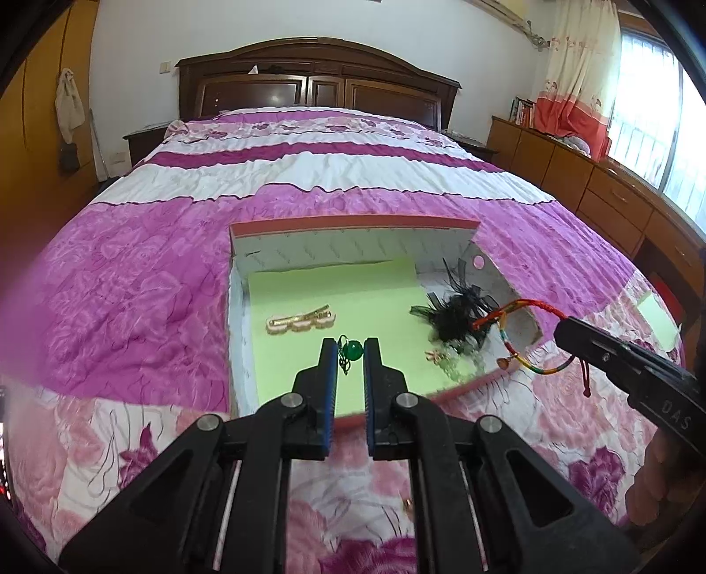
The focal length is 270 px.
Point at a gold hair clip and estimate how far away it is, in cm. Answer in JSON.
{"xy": [300, 321], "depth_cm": 24.8}
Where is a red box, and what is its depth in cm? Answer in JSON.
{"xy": [353, 223], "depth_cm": 25.2}
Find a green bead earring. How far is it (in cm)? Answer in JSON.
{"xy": [353, 351], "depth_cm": 12.5}
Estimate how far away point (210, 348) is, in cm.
21.5
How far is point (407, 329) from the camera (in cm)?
26.2
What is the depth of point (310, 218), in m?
0.235
